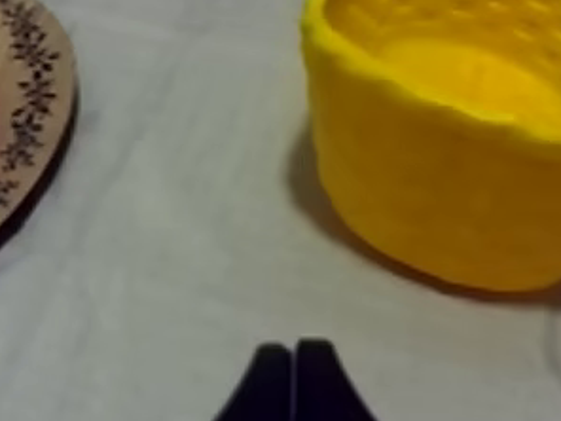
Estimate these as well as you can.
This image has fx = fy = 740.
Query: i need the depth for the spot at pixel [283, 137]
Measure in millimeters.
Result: 391
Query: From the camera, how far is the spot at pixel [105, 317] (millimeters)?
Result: 304
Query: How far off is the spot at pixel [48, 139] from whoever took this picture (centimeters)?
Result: 34.9
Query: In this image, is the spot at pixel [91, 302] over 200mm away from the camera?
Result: yes
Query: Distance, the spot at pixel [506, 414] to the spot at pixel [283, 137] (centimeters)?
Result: 18.5
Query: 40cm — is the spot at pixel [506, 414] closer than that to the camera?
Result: yes
